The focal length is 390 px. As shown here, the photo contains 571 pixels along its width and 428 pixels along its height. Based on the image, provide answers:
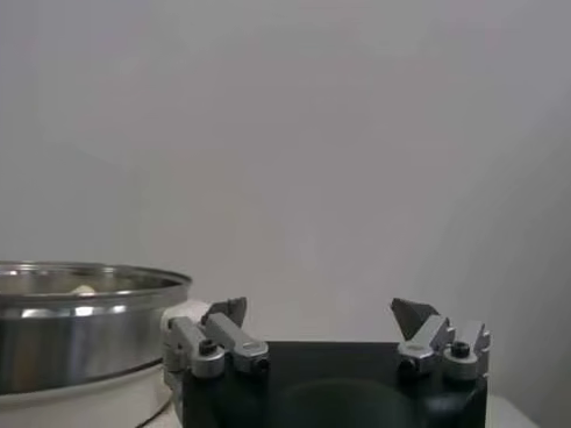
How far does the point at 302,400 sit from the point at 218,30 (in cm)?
73.0

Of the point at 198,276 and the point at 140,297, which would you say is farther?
the point at 198,276

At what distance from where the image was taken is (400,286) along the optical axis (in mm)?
699

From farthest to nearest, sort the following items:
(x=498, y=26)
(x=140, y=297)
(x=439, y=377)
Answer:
1. (x=498, y=26)
2. (x=140, y=297)
3. (x=439, y=377)

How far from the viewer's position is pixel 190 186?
723mm

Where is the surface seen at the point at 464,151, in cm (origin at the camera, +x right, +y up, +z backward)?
(33.3, 11.5, -70.0)

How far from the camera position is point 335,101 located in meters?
0.71

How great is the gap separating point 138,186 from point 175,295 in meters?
0.41

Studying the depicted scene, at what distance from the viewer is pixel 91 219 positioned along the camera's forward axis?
73.4 centimetres

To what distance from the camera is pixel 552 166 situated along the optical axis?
0.69m

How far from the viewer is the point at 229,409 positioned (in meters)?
0.13

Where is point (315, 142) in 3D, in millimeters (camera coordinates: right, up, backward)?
(57, 132, -712)

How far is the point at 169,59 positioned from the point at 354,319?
590 mm

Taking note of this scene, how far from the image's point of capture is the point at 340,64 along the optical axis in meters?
0.71

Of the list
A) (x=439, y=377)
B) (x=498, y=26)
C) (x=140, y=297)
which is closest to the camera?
(x=439, y=377)

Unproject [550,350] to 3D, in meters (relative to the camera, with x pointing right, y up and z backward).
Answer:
(0.495, -0.255, -0.688)

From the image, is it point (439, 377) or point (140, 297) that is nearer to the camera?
point (439, 377)

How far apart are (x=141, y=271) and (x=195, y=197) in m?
0.23

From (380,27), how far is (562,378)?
739 millimetres

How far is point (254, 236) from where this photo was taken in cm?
71.4

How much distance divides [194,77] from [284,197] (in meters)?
0.28

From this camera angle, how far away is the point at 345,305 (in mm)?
705
